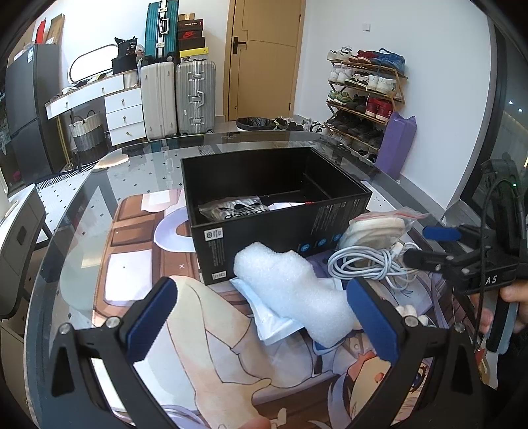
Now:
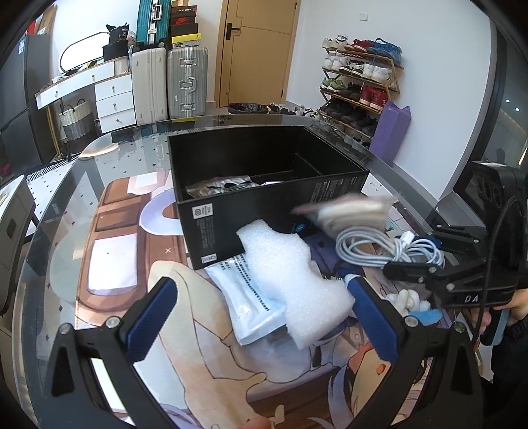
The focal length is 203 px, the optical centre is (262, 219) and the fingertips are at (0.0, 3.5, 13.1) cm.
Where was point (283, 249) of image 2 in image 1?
[288, 269]
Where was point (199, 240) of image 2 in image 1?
[210, 259]
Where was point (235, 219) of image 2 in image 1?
[244, 240]
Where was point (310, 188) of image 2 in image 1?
[314, 212]
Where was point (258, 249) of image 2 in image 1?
[264, 268]
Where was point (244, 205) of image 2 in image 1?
[252, 228]
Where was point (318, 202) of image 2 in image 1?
[322, 224]
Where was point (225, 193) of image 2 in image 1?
[235, 218]
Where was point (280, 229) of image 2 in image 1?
[287, 248]
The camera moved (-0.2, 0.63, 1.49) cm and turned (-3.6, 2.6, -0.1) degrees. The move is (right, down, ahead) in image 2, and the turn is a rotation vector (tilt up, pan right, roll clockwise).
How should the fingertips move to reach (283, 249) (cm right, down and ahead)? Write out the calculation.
Match in image 1: (288, 269)
Lens distortion: small
With the camera's turn undone = (288, 269) rotated by (3.6, -2.6, 0.1) degrees = (278, 255)
Parallax in y = 255 − 249 = 6 px, too small to triangulate
Estimated depth ≈ 12.8 cm
Right of the camera = (x − centre x) × depth ÷ focal length = (283 − 262) × 12.8 ÷ 203 = 1.3 cm
Down from the camera = (y − centre y) × depth ÷ focal length = (249 − 219) × 12.8 ÷ 203 = 1.9 cm
Offset = (right, down, depth) − fingertips = (1.3, 1.9, 12.8) − (0.0, 3.5, 13.1) = (1.3, -1.6, -0.3) cm
Between the fingers? maybe
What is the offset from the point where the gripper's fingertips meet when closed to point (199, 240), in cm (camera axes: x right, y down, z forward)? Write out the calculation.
Match in image 1: (210, 259)
Lens distortion: small
With the camera's turn undone = (210, 259) rotated by (3.6, -2.6, 0.1) degrees = (201, 246)
Parallax in y = 246 − 240 = 6 px, too small to triangulate
Estimated depth ≈ 13.8 cm
Right of the camera ≈ -4.5 cm
Down from the camera ≈ 1.5 cm
Offset = (right, down, depth) − fingertips = (-4.5, 1.5, 13.8) − (0.0, 3.5, 13.1) = (-4.5, -2.0, 0.7) cm
Between the fingers? maybe
